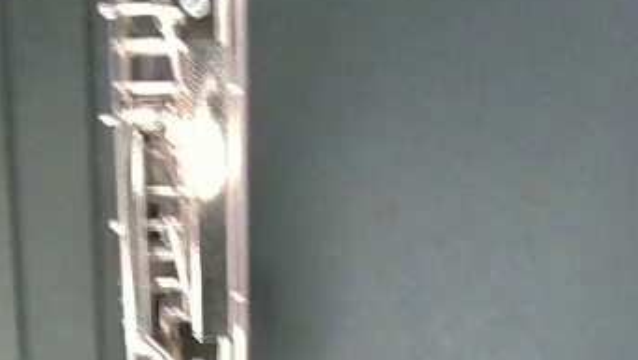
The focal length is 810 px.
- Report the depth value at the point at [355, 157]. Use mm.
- 200 mm
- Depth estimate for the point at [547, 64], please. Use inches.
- 8.0 in
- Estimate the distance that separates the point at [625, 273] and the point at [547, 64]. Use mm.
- 56 mm
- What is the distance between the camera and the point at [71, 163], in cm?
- 19.2 cm
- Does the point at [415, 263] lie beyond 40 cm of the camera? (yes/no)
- No
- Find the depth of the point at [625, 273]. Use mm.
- 209 mm
